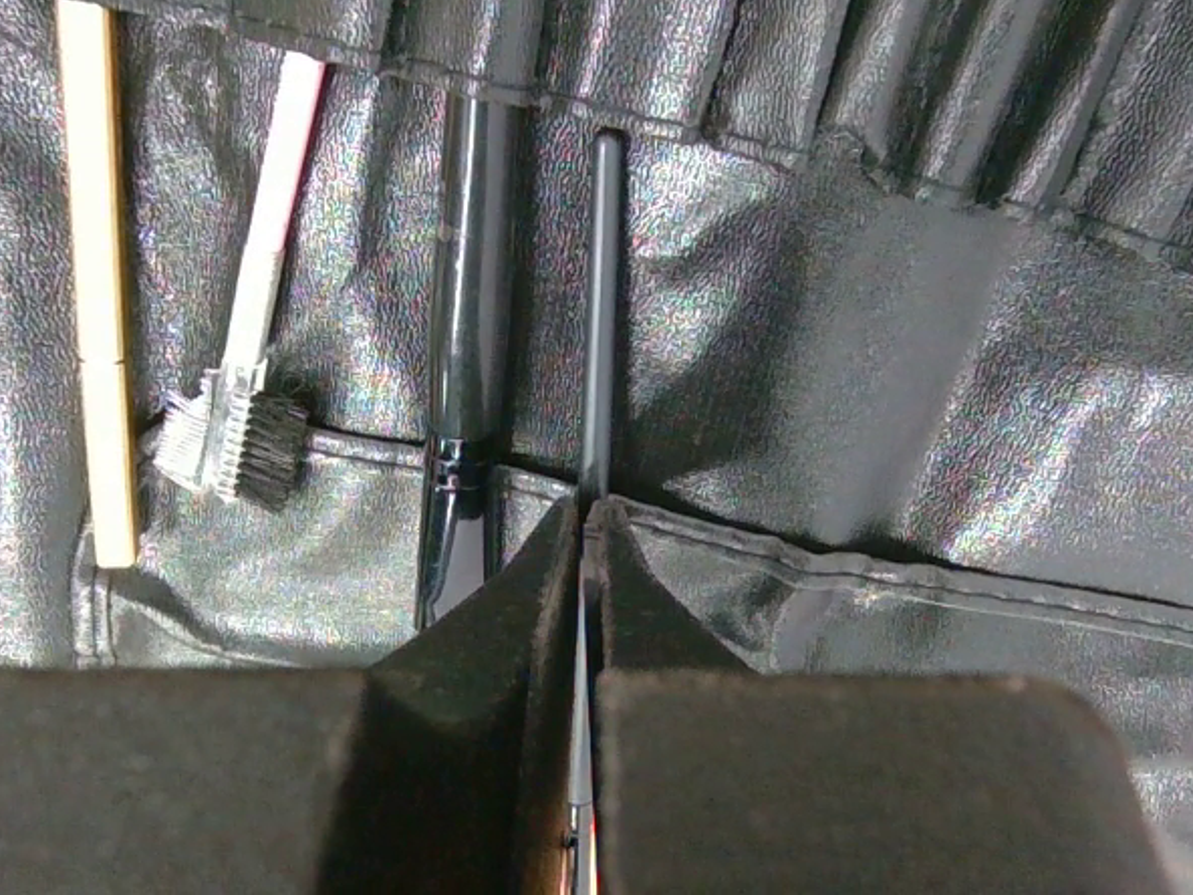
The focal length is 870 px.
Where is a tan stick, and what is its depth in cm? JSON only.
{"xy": [83, 19], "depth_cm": 11.9}
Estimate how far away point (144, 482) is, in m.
0.154
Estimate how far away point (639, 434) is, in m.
0.145
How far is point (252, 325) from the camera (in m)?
0.137
